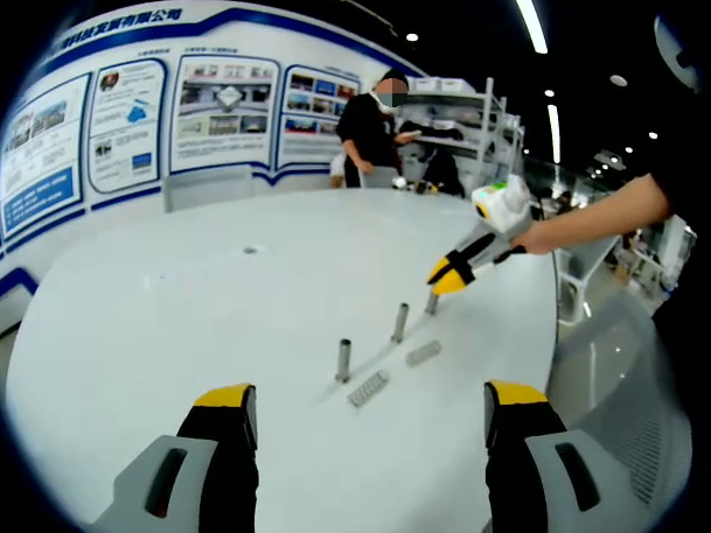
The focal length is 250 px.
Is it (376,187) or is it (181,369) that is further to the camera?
(376,187)

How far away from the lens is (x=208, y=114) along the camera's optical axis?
4.905 ft

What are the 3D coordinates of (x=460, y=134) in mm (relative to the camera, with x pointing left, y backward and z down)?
(-1040, -2074, -1335)

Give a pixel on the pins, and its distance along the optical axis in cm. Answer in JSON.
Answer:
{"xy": [344, 360], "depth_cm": 23.8}

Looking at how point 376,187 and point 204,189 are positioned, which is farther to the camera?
point 376,187

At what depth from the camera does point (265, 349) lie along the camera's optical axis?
0.283 meters

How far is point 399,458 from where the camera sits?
0.173m

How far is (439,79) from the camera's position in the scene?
206.1 cm

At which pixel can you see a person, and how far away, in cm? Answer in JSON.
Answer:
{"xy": [377, 125], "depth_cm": 147.7}

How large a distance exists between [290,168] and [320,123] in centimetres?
59.3

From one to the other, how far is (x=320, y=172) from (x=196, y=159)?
1.333 m

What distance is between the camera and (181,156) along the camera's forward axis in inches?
58.93

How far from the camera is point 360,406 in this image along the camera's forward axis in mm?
227

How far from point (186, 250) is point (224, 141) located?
174.1cm

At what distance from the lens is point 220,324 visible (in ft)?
1.009

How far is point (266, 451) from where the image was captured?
0.546ft

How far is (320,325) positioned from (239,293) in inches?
6.14

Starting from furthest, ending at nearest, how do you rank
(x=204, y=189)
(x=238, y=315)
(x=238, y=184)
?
(x=238, y=184), (x=204, y=189), (x=238, y=315)

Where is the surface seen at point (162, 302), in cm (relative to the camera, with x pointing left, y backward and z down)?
(32.7, -32.2, 5.9)
